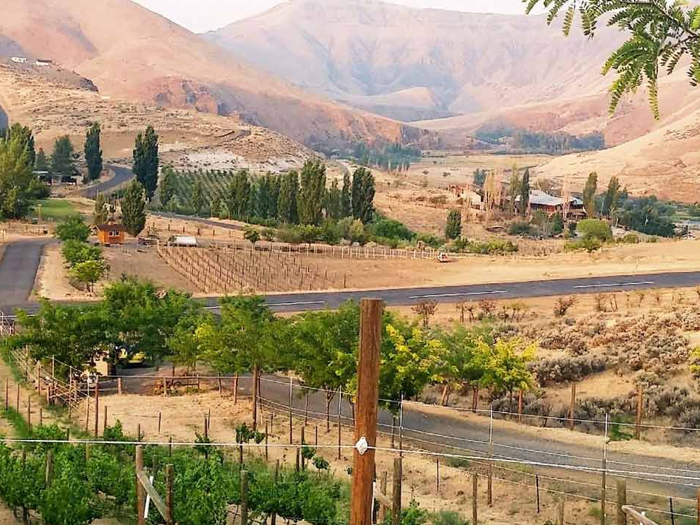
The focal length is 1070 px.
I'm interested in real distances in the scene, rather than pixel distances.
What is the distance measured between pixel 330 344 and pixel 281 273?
35616mm

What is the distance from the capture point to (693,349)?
113 ft

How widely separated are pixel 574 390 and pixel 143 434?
38.9 ft

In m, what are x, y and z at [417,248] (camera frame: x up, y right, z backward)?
(1.03, 4.86, -77.54)

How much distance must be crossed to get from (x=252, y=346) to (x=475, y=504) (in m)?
12.0

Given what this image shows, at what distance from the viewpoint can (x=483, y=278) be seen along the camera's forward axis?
62.4m

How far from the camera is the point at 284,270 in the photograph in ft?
208

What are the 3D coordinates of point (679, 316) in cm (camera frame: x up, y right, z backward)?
(-213, 1293, -4195)

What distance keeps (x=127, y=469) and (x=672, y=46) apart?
1231 cm

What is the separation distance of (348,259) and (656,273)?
19430 millimetres

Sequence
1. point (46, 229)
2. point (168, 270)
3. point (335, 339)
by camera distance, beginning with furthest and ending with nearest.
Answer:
point (46, 229) > point (168, 270) > point (335, 339)

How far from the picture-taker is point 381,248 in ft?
245

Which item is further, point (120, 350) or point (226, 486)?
point (120, 350)

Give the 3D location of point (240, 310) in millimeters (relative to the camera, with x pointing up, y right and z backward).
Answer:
(-1467, -3307, -32450)

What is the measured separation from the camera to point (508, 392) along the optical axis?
3249 cm

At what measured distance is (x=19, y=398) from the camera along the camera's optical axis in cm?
2944

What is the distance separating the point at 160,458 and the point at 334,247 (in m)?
54.6

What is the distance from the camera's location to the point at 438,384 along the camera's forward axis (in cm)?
3429

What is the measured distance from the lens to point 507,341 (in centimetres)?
3310

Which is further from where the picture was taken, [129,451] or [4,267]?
[4,267]

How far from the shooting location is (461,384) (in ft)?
110

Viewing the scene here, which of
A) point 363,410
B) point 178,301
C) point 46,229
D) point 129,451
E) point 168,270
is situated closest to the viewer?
point 363,410

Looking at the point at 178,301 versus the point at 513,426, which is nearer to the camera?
the point at 513,426
